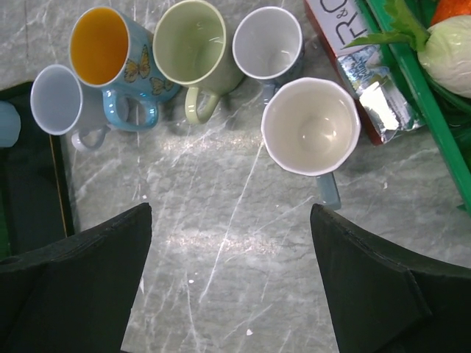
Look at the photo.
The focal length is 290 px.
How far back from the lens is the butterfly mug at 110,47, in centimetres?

around 34.0 cm

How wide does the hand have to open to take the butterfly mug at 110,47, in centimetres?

around 7.5 cm

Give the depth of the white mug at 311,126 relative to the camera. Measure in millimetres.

around 342 mm

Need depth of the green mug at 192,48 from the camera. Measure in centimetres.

around 36.2 cm

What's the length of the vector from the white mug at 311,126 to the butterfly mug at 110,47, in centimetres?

around 25.6 cm

